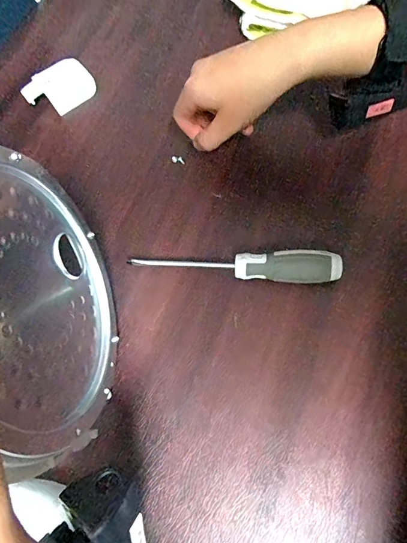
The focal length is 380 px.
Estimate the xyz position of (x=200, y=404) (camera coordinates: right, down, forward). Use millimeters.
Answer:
(-3, 106, 299)

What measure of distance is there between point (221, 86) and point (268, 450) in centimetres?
29.3

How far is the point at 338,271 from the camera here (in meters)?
0.314

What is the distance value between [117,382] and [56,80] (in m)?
0.369

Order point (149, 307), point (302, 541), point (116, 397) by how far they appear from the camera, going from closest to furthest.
point (302, 541)
point (116, 397)
point (149, 307)

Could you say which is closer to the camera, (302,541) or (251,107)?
(302,541)

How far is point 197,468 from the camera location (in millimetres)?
283

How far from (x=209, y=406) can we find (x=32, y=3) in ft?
2.017

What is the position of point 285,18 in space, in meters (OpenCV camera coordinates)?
(0.098, -0.302, 0.449)

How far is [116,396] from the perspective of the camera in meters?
0.306

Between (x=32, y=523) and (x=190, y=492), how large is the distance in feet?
0.353

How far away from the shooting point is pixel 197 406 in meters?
0.298

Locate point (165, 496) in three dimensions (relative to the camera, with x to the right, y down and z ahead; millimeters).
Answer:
(-28, 166, 278)

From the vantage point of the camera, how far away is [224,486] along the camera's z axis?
276mm

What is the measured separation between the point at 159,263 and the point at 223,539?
8.55 inches

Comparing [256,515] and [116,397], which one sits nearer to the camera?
[256,515]

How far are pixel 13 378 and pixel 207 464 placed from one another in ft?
0.522

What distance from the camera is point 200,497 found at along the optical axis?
10.85 inches

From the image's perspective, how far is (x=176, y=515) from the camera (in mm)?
272

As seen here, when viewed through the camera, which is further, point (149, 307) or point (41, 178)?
point (149, 307)

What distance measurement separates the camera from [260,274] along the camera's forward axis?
321 millimetres

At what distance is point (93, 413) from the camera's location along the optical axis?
297mm

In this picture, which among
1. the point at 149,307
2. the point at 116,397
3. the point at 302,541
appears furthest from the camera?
the point at 149,307
